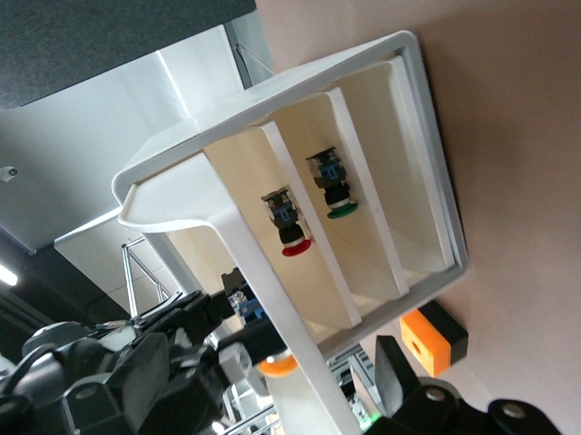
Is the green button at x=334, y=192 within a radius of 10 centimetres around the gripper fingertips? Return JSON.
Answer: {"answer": false}
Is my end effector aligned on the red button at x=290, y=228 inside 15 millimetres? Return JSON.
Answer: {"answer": false}
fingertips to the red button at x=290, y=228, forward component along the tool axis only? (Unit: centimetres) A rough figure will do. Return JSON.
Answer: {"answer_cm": 26}
